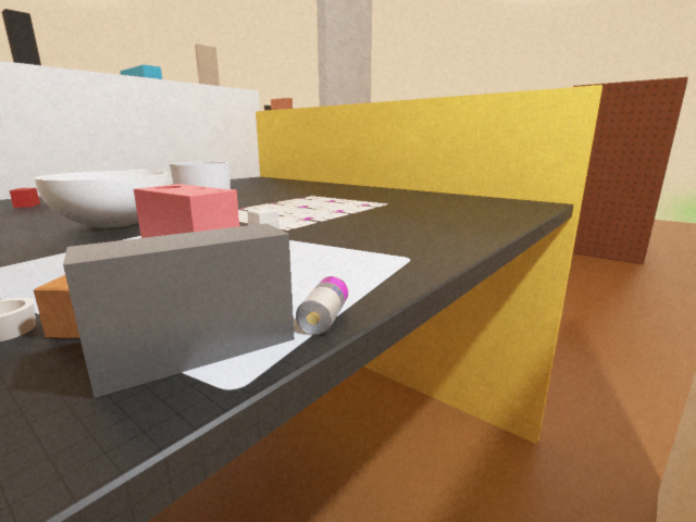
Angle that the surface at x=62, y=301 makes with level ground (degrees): 90 deg
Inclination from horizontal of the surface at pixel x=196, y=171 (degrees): 89 deg
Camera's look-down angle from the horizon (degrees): 17 deg
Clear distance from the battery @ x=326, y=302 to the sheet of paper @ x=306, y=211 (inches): 11in
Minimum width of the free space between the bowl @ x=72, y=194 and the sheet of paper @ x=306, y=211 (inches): 3in
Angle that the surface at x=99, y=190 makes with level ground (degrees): 84 deg
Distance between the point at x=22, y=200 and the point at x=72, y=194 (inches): 15in
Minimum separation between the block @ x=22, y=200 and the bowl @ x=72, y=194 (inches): 9in
